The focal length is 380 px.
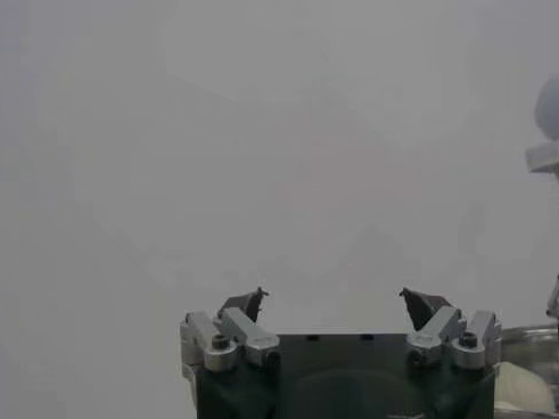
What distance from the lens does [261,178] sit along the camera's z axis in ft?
2.024

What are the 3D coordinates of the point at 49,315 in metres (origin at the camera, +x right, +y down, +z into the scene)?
(-0.339, 0.158, 0.583)

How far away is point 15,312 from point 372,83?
2.174 feet

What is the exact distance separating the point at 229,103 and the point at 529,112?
0.541 m

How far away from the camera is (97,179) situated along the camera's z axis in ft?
1.976

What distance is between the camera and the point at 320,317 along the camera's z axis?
603 millimetres

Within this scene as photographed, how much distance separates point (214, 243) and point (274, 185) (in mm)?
134

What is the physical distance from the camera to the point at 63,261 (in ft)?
1.938

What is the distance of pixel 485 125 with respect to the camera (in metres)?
0.641

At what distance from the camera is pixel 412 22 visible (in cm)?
64.9

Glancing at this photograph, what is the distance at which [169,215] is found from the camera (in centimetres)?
60.4

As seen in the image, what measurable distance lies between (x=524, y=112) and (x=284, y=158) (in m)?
0.452

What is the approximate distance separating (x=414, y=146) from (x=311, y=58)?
0.765 ft

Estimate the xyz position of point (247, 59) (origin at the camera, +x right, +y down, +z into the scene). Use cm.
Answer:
(-5.2, -24.9, 63.1)

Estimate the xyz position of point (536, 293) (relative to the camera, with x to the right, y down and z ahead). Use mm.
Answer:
(457, 149, 621)

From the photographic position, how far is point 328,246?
0.614 m

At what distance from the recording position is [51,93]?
24.03 inches

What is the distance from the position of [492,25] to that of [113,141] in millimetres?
692
